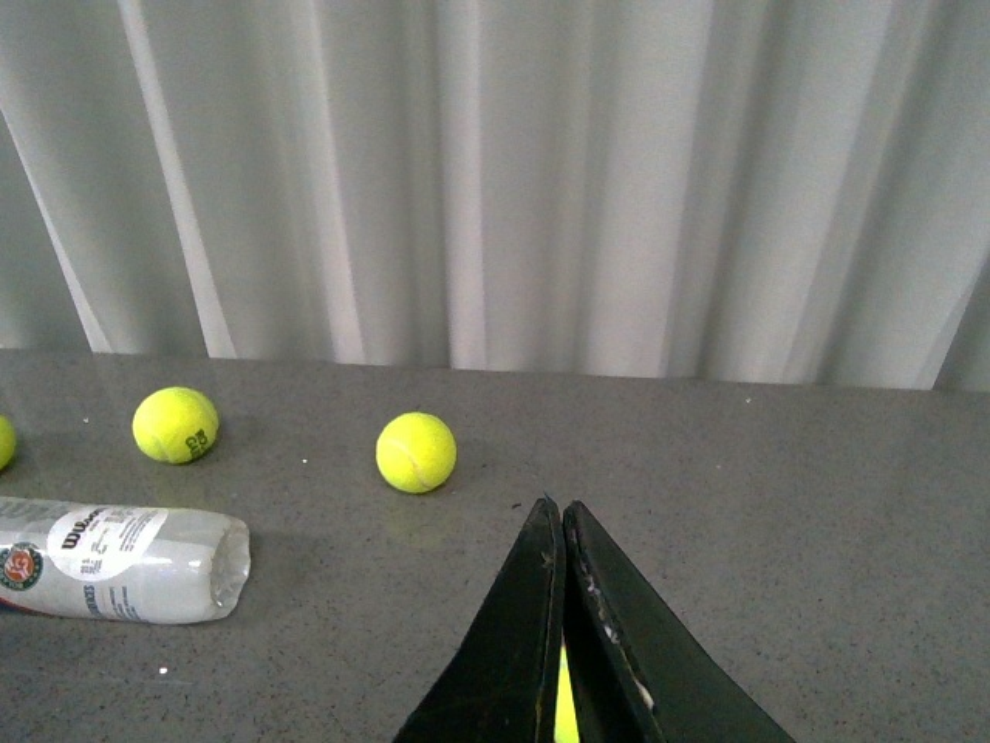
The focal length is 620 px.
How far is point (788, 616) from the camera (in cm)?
42.2
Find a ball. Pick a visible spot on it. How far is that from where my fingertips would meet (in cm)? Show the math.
Where the fingertips would meet: at (543, 517), depth ≈ 10.0 cm
Ball: at (418, 448), depth ≈ 50.2 cm
Forward = object depth - fingertip depth = 50.2 - 10.0 = 40.2 cm
Right of the fingertips ≈ -7.1 cm
Down from the fingertips ≈ 3.4 cm
Straight-line distance = sqrt(forward^2 + right^2 + down^2) = sqrt(40.2^2 + (-7.1)^2 + 3.4^2) = 41.0 cm
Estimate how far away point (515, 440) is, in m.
0.605
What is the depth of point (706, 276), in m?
0.684
